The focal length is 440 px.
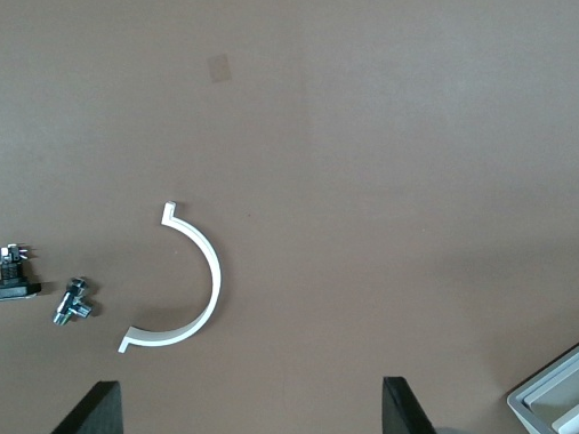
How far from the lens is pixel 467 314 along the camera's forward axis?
22.68 inches

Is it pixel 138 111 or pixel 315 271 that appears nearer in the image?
pixel 138 111

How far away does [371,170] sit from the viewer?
1.774ft

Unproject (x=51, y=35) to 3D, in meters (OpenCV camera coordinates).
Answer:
(-0.269, -0.205, 0.495)

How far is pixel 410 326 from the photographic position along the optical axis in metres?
0.573

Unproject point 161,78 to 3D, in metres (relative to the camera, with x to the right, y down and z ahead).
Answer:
(-0.148, -0.160, 0.510)

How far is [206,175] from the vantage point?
52.9cm

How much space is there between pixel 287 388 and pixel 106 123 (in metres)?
0.400

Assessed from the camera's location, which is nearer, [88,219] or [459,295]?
[88,219]

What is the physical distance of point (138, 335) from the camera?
54.0 cm

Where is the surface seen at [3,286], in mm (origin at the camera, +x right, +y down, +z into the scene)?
(-339, 82, 514)

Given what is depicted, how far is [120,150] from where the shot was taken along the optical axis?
0.519m

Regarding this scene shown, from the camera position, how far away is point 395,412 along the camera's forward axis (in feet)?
0.427

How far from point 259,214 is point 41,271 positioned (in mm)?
276

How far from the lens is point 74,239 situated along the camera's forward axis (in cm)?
53.0

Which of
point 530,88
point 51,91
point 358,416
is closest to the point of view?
point 51,91

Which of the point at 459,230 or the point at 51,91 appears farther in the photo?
the point at 459,230

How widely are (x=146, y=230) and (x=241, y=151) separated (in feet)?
0.491

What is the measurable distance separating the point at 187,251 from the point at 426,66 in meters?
0.362

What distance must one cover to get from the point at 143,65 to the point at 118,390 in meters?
0.437

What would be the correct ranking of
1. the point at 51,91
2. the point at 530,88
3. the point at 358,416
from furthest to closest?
the point at 358,416 > the point at 530,88 > the point at 51,91

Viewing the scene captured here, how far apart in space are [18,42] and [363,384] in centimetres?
58.8

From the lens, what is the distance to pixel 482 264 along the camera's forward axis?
56.7 centimetres
